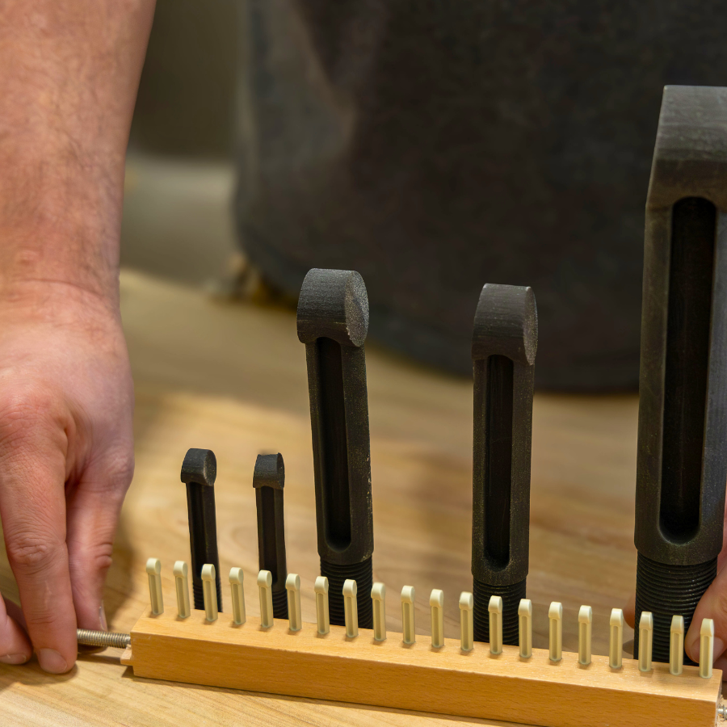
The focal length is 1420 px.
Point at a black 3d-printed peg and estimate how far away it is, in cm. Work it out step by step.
Position in the image: (688, 350)
Edge pixels: (665, 660), (699, 86)
Apparent span = sqrt((699 - 665)**2 + (660 - 86)**2) = 575 px
True span ~ 19.3 cm
Depth = focal length * true span / apparent span = 1420 * 19.3 / 575 = 47.7 cm
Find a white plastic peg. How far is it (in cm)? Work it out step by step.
Position in the image: (586, 635)
Edge pixels: (585, 665), (586, 606)
Apparent span = sqrt((586 - 585)**2 + (665 - 606)**2) = 59 px
True span ~ 2.1 cm
Depth = focal length * true span / apparent span = 1420 * 2.1 / 59 = 50.5 cm
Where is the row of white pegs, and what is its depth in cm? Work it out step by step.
Position in the image: (436, 616)
Edge pixels: (149, 586), (712, 651)
Apparent span = sqrt((712 - 149)**2 + (651 - 586)**2) = 567 px
True span ~ 20.9 cm
Depth = focal length * true span / apparent span = 1420 * 20.9 / 567 = 52.3 cm
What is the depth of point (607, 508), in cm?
68.3
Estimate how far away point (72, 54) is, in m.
0.648
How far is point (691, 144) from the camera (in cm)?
45.0
